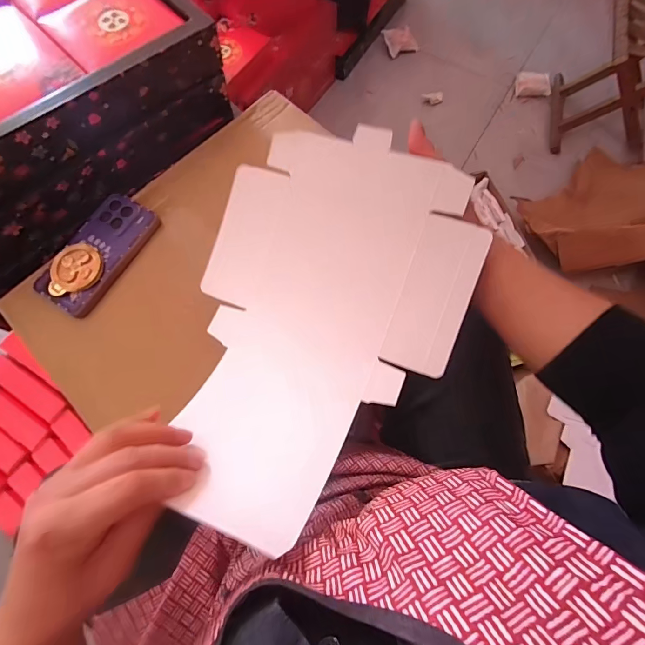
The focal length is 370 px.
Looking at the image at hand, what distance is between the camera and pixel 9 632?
194 mm

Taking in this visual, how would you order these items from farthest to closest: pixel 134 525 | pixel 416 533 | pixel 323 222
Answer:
pixel 323 222 → pixel 134 525 → pixel 416 533

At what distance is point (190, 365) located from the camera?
1.487 ft

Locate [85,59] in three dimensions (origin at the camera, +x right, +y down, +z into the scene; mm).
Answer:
(-269, -298, 422)

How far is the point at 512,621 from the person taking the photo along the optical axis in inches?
5.63

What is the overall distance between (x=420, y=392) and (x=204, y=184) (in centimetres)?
37.0

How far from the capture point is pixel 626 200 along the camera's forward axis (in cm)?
94.4

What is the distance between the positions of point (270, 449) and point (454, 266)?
0.673ft

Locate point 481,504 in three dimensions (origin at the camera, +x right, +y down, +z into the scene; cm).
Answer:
(8.2, 9.4, 19.3)

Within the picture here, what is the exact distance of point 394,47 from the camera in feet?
3.745

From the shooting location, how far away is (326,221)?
340mm

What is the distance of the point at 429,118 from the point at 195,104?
2.787 ft

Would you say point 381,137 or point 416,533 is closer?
point 416,533

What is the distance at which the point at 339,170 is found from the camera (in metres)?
0.327

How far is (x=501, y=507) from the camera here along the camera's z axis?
0.188 metres

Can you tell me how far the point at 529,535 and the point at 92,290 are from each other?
46.2cm

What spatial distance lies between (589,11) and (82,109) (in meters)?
1.726

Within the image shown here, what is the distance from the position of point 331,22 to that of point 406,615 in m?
1.207

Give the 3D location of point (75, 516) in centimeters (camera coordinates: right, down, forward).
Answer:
(-12.4, 9.8, 18.6)

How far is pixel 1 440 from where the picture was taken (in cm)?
65.4

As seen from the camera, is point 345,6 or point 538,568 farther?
point 345,6

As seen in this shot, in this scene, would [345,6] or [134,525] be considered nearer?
[134,525]

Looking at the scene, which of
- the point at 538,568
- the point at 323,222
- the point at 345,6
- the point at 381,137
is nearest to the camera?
the point at 538,568
